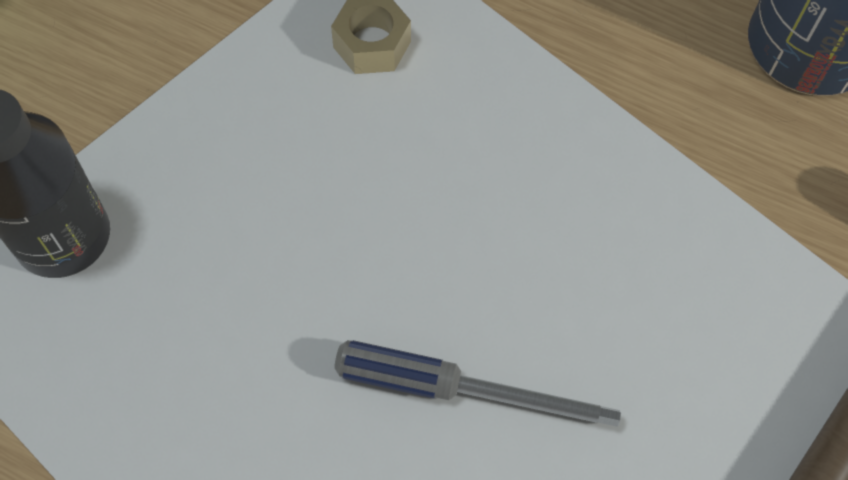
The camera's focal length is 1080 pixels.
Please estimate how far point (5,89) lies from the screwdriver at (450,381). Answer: 30.1 centimeters.
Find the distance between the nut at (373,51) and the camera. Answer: 59.1 centimeters.
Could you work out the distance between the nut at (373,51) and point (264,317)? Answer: 15.8 centimeters.
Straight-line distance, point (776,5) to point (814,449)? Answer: 23.4 centimeters.
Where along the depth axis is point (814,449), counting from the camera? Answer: 50.0 centimeters.
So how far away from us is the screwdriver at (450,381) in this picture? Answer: 51.2 centimeters.
